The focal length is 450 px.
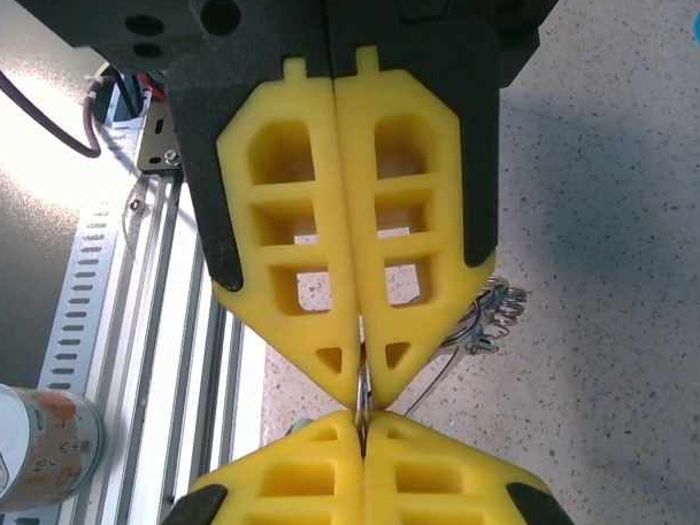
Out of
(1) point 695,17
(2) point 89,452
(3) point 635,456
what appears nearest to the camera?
(3) point 635,456

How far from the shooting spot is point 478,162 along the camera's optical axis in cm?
7.4

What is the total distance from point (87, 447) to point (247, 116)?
1.007 ft

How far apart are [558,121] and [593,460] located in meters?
0.250

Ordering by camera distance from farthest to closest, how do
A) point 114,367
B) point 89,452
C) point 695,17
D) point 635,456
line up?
point 695,17 > point 114,367 > point 89,452 > point 635,456

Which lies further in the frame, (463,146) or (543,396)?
(543,396)

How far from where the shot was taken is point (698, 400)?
10.72 inches

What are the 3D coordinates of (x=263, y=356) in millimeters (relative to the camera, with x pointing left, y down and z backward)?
(61, 67, -320)

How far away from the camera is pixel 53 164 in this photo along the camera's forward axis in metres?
0.411

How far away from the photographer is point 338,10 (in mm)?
67

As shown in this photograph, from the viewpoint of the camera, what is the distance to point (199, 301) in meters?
0.344

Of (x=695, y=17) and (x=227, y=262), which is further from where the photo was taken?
(x=695, y=17)

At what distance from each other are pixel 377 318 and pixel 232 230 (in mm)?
30

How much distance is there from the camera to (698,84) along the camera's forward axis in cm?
35.1

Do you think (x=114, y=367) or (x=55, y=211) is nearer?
(x=114, y=367)

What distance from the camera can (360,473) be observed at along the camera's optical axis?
6.5 cm

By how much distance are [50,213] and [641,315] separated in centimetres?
47.2

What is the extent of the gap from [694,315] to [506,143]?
0.179 metres

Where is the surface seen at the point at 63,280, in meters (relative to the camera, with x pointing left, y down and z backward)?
(0.231, 0.015, -0.364)

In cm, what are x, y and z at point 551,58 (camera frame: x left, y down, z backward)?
(-17.1, -17.4, -37.9)

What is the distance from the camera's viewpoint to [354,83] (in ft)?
0.228

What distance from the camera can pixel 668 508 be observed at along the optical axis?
10.02 inches
